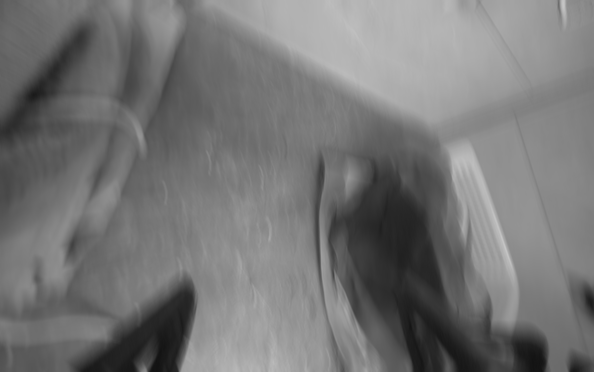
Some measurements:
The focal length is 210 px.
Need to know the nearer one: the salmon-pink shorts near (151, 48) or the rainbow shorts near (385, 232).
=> salmon-pink shorts
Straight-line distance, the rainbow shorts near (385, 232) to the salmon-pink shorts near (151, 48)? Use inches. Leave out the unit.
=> 15.4
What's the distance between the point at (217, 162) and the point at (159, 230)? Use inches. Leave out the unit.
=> 3.8
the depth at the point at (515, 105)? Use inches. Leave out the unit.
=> 22.3
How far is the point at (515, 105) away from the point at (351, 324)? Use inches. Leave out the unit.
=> 27.5
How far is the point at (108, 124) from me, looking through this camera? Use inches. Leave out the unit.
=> 7.1
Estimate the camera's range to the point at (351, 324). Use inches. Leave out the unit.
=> 12.5
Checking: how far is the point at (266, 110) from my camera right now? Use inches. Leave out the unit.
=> 12.9
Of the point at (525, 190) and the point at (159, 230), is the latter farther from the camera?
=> No.
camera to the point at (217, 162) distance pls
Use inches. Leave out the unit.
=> 10.5
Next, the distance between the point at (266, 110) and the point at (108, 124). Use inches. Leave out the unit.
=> 7.7
